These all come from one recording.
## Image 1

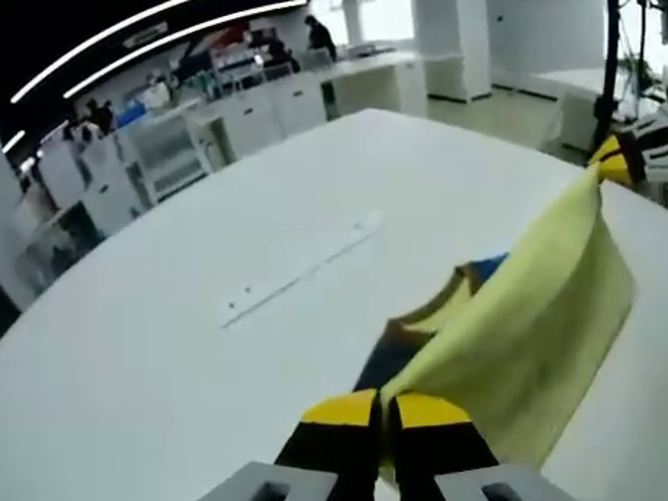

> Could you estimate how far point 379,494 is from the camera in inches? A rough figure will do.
8
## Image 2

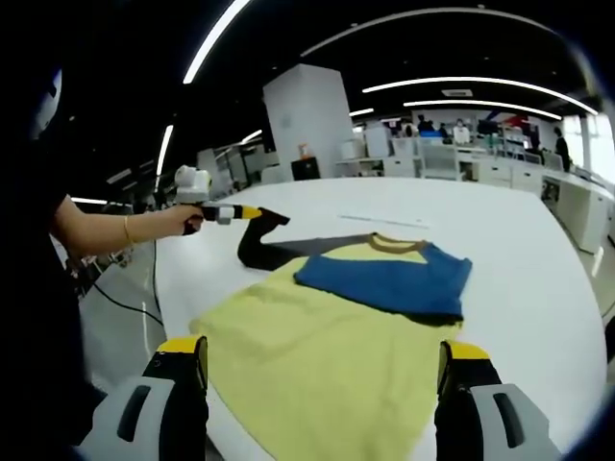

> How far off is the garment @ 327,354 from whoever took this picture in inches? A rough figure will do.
9
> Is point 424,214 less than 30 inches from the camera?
Yes
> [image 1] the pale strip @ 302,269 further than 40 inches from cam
No
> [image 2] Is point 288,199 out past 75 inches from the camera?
No
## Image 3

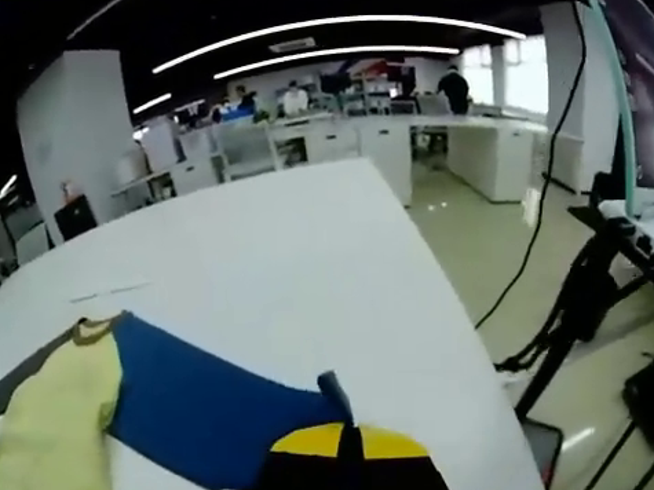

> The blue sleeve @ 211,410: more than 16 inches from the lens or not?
No
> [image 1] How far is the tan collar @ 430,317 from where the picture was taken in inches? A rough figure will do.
13
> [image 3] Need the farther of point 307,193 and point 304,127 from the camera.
point 304,127
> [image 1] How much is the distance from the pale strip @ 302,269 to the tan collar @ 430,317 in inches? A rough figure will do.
8
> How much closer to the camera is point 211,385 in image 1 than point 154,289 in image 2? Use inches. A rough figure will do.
5
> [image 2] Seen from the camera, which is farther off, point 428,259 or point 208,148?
point 208,148
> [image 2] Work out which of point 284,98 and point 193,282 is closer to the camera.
point 193,282
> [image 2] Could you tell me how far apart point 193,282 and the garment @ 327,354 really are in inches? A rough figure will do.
16
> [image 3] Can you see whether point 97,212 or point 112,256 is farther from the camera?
point 97,212
